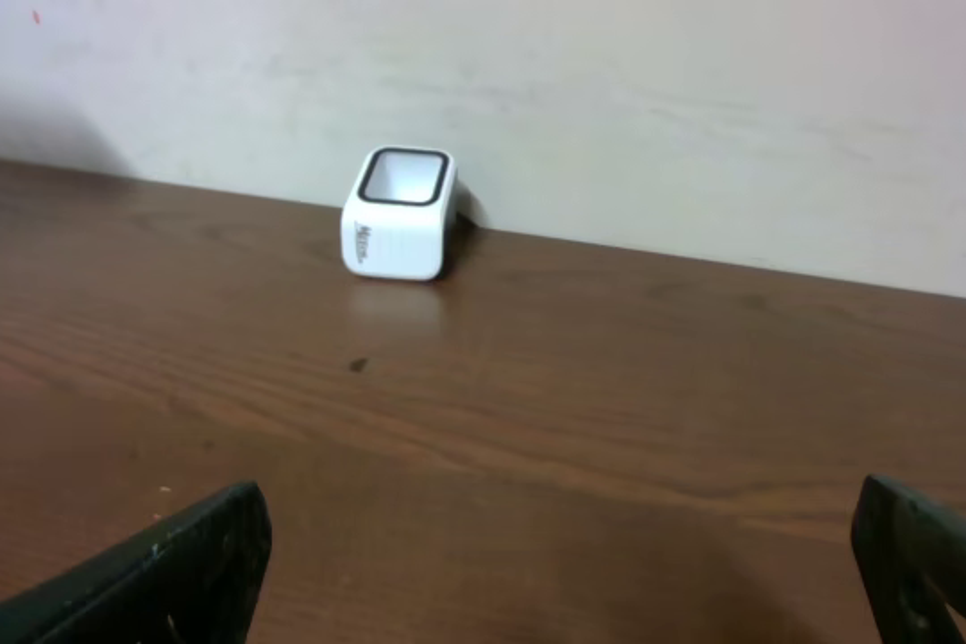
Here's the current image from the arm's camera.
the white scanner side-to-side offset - 13.2 cm to the left
